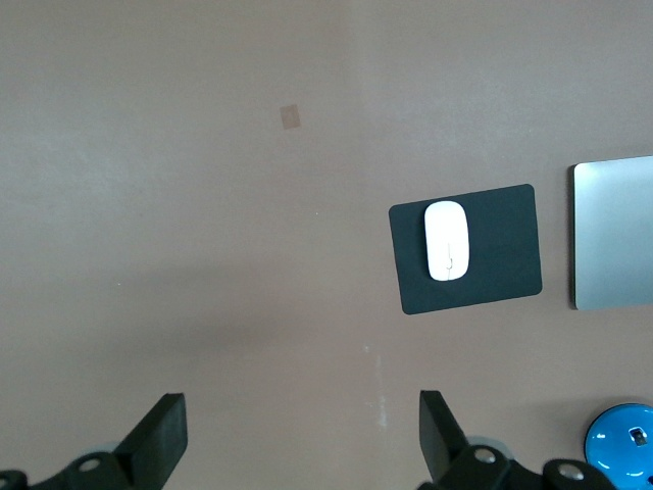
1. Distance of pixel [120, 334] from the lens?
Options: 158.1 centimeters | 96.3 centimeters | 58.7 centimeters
58.7 centimeters
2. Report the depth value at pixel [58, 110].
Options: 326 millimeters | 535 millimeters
535 millimeters
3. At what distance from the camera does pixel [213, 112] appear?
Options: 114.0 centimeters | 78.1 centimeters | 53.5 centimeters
53.5 centimeters
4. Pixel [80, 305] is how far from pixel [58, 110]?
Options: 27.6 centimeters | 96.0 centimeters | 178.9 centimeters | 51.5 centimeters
27.6 centimeters
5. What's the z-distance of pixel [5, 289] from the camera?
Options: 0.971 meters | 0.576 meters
0.576 meters
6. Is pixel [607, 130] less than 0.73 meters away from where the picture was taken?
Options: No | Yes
Yes
